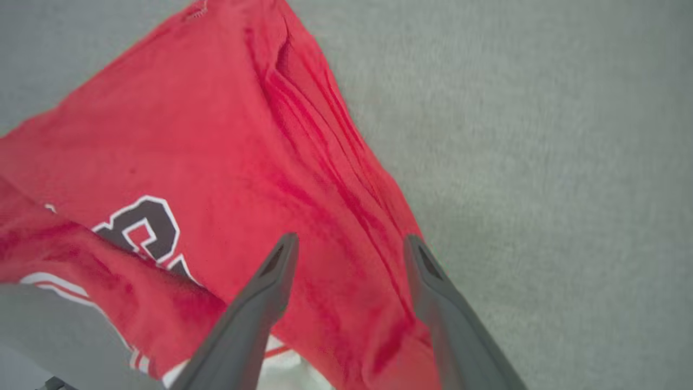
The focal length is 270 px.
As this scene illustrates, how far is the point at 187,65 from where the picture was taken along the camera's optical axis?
8.16 inches

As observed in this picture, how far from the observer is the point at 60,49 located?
0.239 metres

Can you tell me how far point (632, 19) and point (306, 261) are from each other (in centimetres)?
33.8

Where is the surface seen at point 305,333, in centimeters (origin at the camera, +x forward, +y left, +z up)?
(16.0, 2.4, -8.3)

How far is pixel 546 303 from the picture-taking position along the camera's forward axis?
0.165 m

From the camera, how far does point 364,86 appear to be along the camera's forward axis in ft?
0.657

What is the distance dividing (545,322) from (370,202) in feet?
0.433

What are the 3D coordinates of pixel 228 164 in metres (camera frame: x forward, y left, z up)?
(0.188, 0.083, 0.021)

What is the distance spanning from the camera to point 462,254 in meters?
0.173

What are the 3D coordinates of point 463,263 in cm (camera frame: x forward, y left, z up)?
(17.2, -7.5, -4.5)

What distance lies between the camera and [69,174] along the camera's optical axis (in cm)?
19.4

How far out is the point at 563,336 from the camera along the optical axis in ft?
0.530

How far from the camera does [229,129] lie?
0.193 metres

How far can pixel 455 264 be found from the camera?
172 millimetres

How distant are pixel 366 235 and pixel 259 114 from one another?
0.365 feet

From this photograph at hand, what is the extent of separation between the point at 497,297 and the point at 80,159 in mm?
312

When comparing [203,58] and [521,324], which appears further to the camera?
[203,58]

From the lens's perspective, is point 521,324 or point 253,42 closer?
point 521,324

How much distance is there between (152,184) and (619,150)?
0.332 meters

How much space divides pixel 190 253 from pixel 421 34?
235mm
